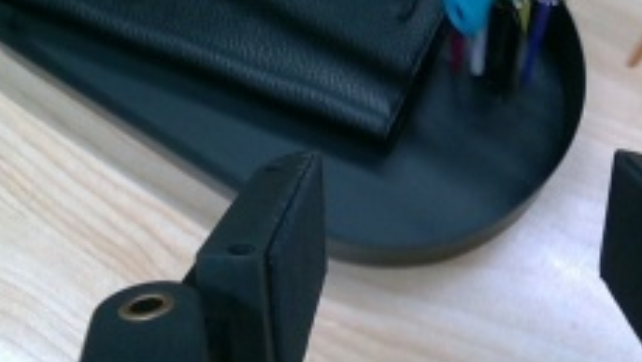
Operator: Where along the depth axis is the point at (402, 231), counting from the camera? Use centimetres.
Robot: 24.0 centimeters
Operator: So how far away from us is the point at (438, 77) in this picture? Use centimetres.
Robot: 26.4 centimeters
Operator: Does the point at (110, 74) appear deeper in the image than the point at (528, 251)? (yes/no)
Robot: Yes
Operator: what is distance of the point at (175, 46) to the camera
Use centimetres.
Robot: 26.2 centimeters
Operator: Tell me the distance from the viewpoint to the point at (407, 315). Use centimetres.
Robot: 22.9 centimeters
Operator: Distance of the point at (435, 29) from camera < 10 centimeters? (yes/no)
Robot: No
